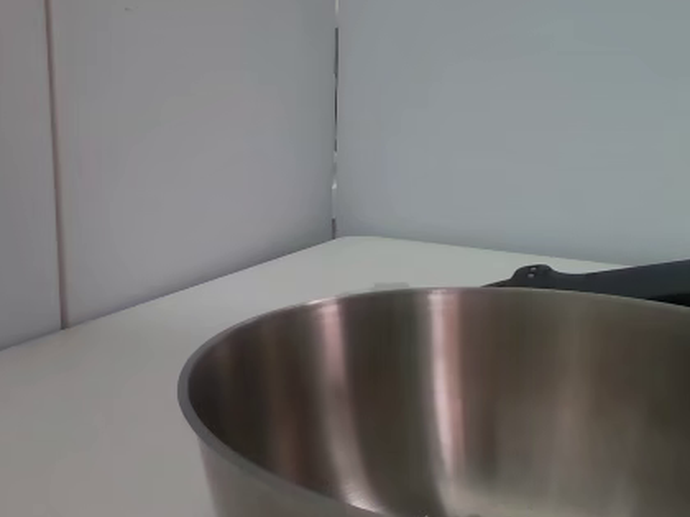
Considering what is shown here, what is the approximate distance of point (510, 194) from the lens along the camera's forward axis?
36.09 inches

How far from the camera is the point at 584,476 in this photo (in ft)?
1.27

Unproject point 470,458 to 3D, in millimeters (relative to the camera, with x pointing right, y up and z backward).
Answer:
(50, -81, -401)

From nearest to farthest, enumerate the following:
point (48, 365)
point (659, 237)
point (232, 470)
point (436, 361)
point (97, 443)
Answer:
1. point (232, 470)
2. point (436, 361)
3. point (97, 443)
4. point (48, 365)
5. point (659, 237)

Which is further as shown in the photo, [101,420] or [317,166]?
[317,166]

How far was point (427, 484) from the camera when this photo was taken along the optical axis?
1.311 feet

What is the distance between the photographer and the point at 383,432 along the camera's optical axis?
39.6 cm

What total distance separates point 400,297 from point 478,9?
0.56 m

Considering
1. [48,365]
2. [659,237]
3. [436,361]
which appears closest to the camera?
[436,361]

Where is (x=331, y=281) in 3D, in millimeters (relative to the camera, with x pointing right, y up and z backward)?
(-11, -19, -801)

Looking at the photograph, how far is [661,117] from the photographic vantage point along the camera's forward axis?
2.777 ft

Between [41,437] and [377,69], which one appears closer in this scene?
[41,437]

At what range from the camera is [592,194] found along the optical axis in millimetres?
883

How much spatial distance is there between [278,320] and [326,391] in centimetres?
3.5

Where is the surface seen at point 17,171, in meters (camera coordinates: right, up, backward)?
(-0.200, 0.053, -0.613)

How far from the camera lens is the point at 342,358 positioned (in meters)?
0.39

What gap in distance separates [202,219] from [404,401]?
424 millimetres

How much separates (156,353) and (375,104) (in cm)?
42.7

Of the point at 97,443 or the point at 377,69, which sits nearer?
the point at 97,443

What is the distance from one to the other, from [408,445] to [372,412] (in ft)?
0.07

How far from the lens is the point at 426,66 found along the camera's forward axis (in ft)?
3.05

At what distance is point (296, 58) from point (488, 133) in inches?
7.37

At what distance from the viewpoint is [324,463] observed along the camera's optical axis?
1.249 feet
